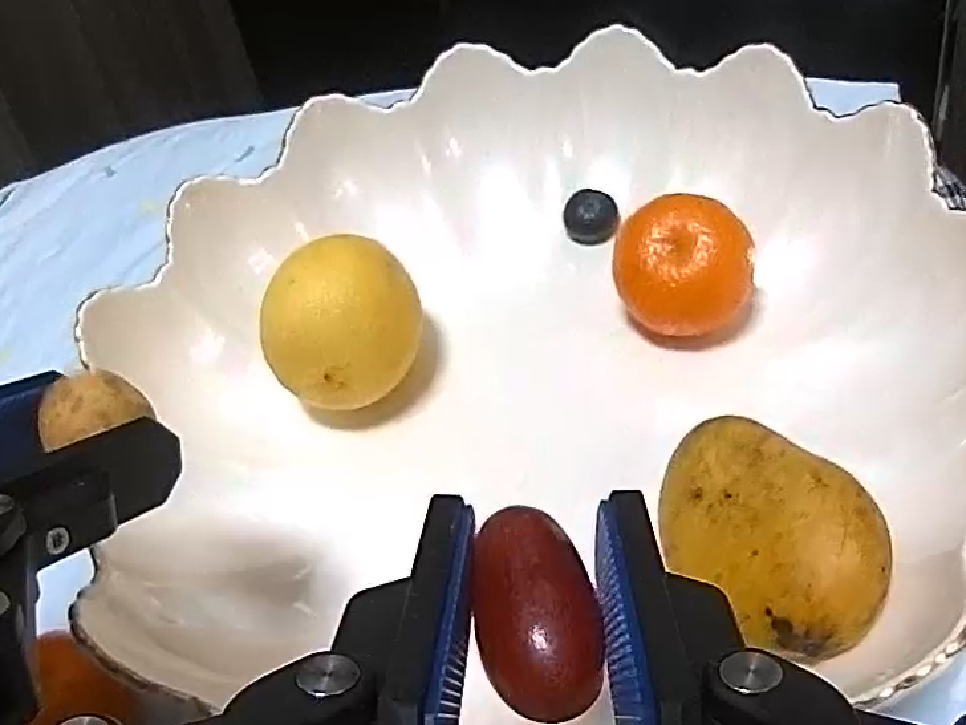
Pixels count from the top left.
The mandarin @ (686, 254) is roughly 4.6 centimetres across.
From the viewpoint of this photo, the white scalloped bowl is 24.4 centimetres away.
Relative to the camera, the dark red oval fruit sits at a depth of 10.7 centimetres.
